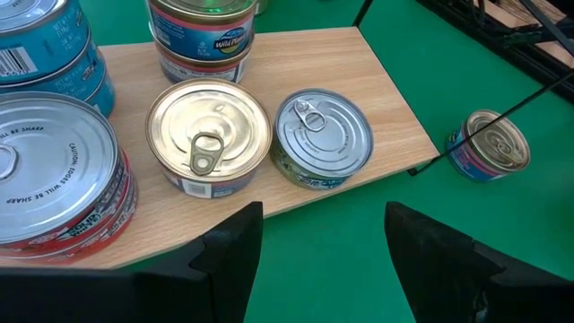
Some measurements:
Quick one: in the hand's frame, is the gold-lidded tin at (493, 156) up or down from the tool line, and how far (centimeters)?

Go 5.0 centimeters down.

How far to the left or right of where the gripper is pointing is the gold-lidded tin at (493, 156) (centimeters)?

22.6 centimeters right or so.

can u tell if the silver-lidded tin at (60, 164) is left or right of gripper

Confirmed: left.

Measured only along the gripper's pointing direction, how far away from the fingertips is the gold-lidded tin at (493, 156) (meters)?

0.222 meters ahead.

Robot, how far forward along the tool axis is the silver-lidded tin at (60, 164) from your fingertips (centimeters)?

About 4.5 centimeters.

